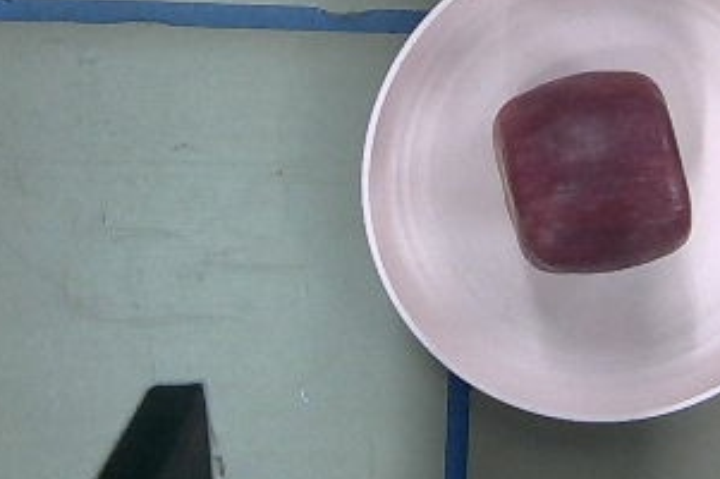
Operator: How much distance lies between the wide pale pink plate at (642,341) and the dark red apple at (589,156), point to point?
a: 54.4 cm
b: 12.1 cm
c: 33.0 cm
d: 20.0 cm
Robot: b
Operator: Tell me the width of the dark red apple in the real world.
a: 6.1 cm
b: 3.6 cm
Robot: a
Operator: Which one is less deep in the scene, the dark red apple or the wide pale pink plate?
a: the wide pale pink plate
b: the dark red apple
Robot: b
